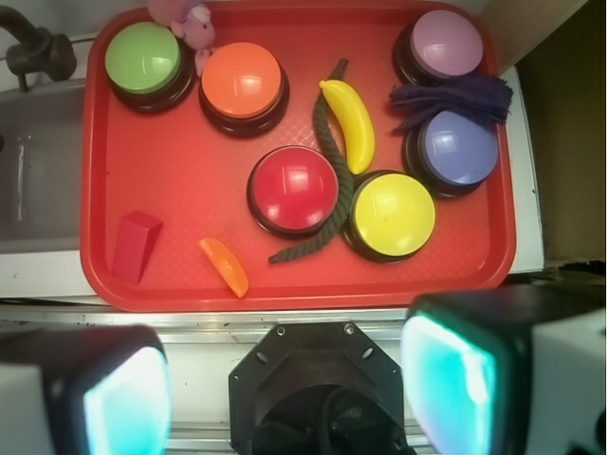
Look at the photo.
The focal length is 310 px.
Depth comparison between the surface at [35, 191] and the surface at [591, 241]: which is farther? Answer in a sentence.

Of the pair the surface at [35, 191] and the surface at [591, 241], the one farther out is the surface at [35, 191].

Distance of the toy at [348, 124] from the lens? Roughly is fine. Answer in a sentence.

Seen from the camera, the toy at [348, 124] lies at a depth of 282 millimetres.

At what distance from the camera does the surface at [567, 107] appear? Roughly is fine. Answer in a sentence.

In this image, the depth of the surface at [567, 107] is roughly 266 millimetres.

So how far away from us is the surface at [148, 93] in this picture? Roughly is fine. Answer in a sentence.

In camera coordinates, the surface at [148, 93] has a depth of 287 millimetres.

From this vantage point, how far off is the surface at [74, 139]? Roughly is fine. Answer in a sentence.

The camera sees the surface at [74, 139] at a depth of 315 millimetres.

